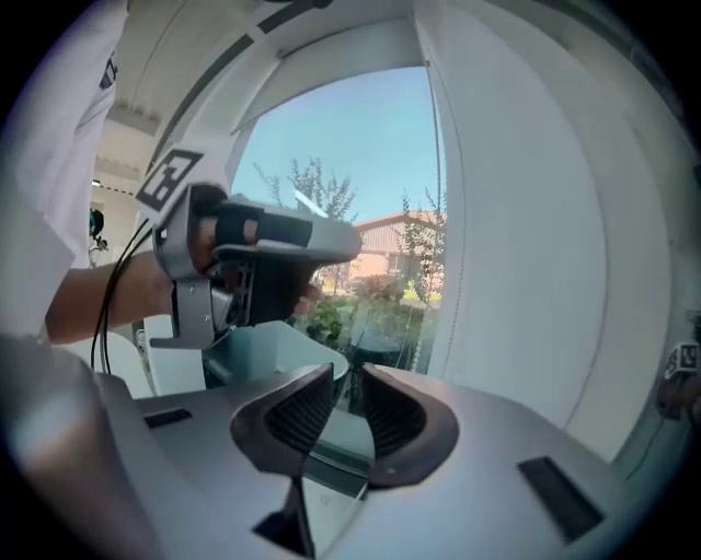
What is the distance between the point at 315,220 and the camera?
0.375 ft

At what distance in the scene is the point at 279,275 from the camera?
128mm

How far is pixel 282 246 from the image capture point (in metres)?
0.104

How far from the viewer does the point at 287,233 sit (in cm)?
10.6

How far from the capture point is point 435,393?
6.1 cm

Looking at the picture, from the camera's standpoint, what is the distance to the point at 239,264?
0.109 metres

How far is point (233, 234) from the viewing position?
0.096 m

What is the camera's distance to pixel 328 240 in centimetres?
12.0

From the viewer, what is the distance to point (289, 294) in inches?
5.53

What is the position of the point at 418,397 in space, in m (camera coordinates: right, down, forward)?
(0.029, 0.049, 0.059)
